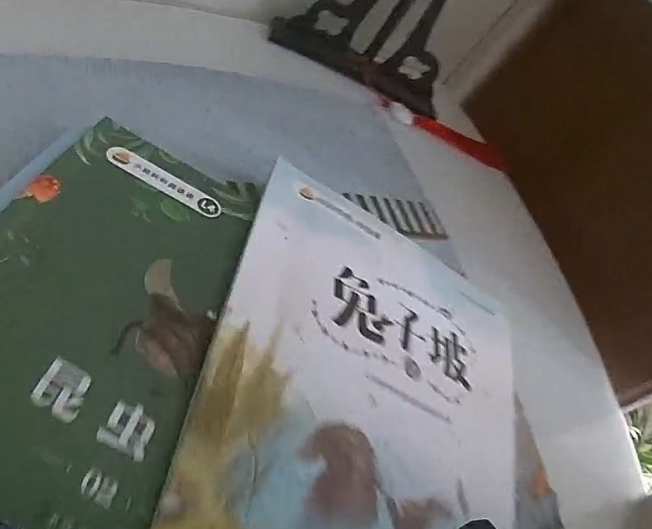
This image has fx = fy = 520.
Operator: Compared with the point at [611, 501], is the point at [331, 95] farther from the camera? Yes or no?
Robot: yes
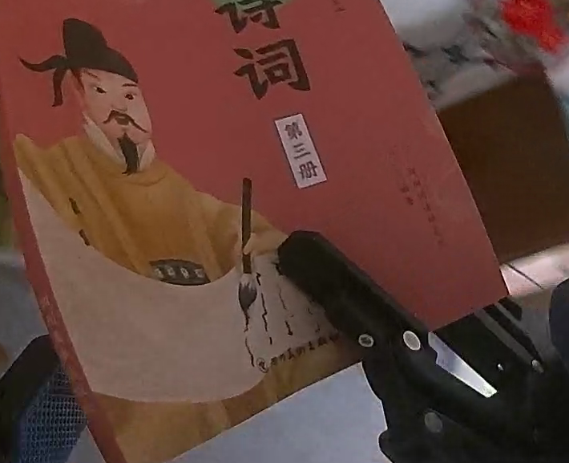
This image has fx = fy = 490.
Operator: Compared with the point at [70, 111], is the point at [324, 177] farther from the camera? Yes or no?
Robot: yes
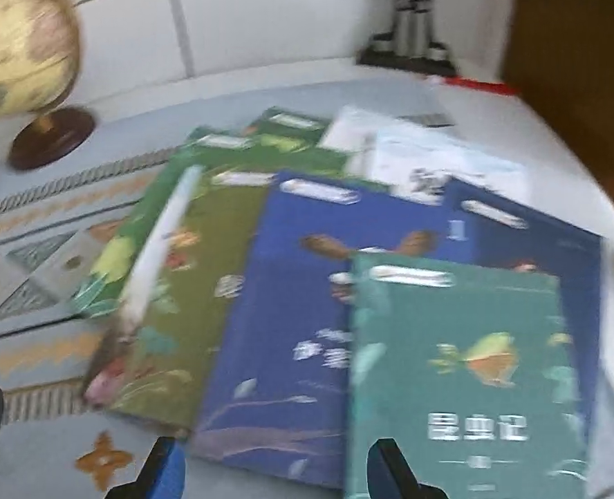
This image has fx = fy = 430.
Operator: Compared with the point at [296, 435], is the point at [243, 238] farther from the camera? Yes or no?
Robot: yes
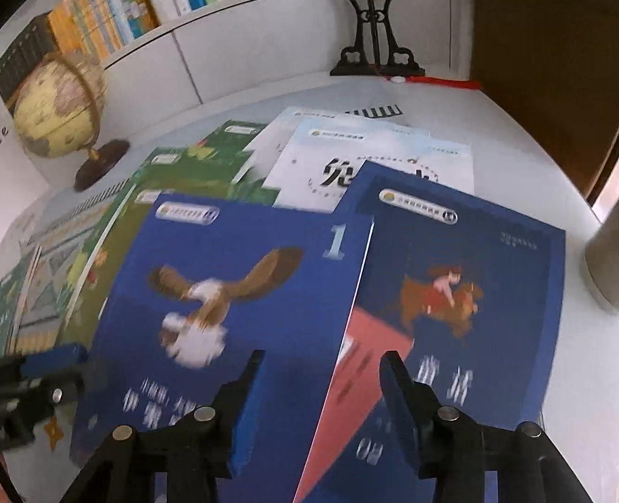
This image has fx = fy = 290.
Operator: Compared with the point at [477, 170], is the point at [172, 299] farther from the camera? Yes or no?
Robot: no
